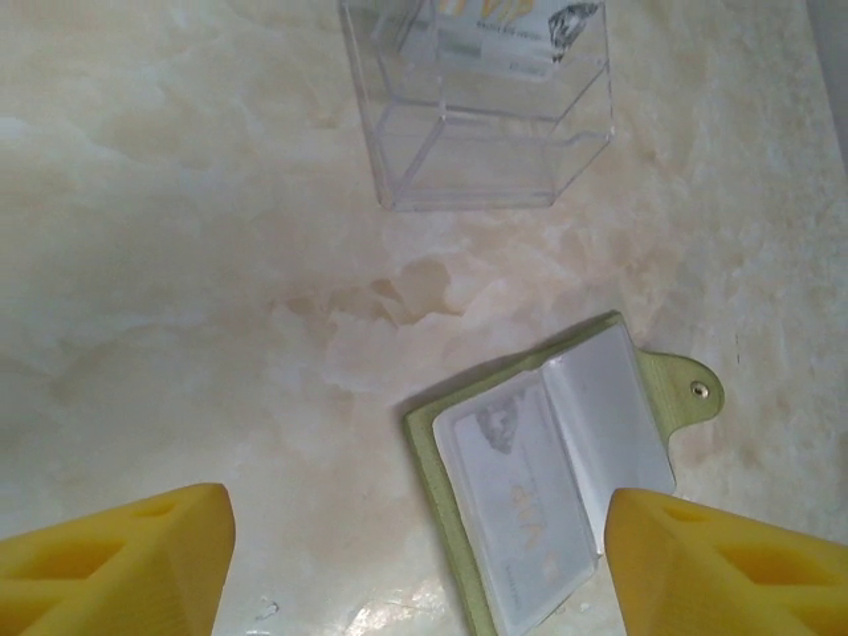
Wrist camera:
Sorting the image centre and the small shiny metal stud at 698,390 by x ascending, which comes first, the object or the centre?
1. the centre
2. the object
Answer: 1
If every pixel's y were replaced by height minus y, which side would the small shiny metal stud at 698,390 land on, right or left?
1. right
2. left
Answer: 1
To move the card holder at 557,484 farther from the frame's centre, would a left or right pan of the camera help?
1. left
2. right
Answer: 1
